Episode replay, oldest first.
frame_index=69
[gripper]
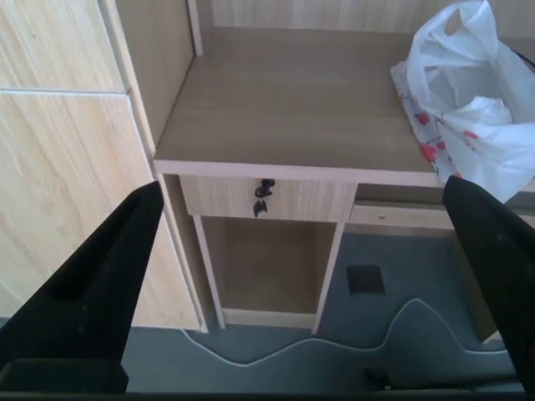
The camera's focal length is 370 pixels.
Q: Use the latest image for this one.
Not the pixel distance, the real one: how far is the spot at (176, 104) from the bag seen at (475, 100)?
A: 17.4 inches.
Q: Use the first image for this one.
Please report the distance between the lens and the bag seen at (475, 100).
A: 18.1 inches.
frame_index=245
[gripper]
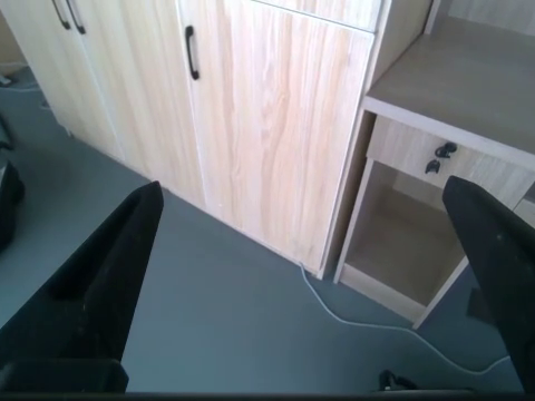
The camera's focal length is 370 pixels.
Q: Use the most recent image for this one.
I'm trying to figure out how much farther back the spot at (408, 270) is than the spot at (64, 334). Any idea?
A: 37.2 inches.
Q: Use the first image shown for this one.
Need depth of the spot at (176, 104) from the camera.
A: 24.2 inches.
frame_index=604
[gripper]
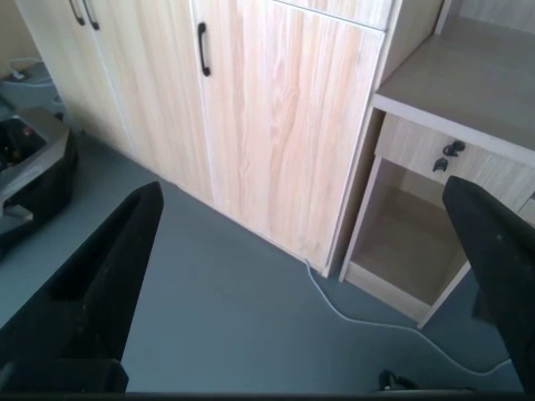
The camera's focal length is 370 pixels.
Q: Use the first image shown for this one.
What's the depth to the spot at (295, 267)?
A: 39.7 inches.
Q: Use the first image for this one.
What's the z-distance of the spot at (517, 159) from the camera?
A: 18.0 inches.
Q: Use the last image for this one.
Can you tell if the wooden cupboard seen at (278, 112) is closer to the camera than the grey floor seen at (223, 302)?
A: Yes.
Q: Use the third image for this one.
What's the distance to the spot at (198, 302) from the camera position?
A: 41.3 inches.
